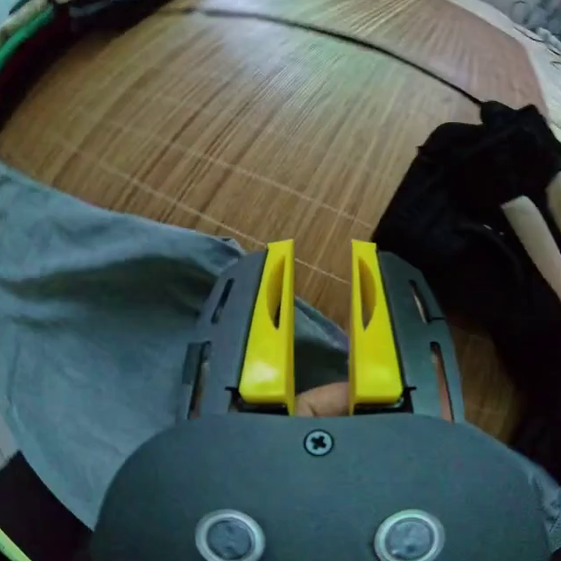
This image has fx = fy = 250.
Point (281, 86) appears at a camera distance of 26.4 centimeters.
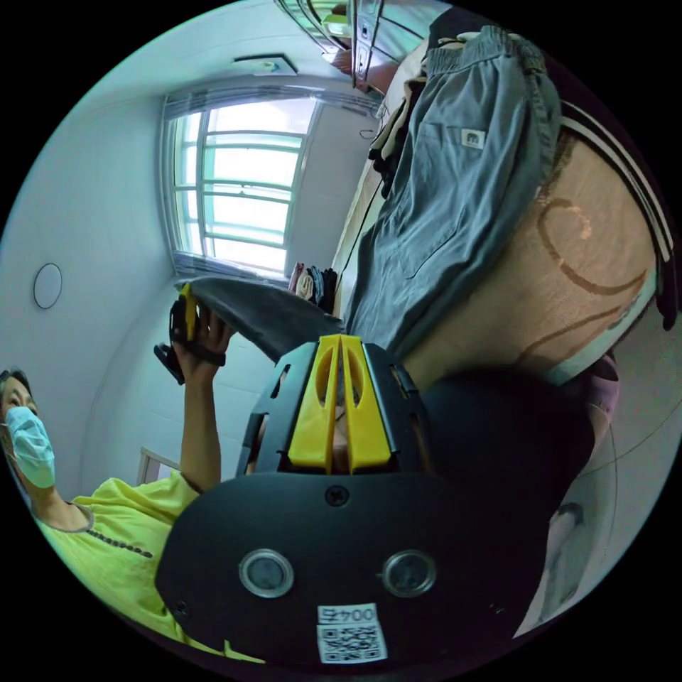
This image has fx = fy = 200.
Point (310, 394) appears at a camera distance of 8.1 centimeters.
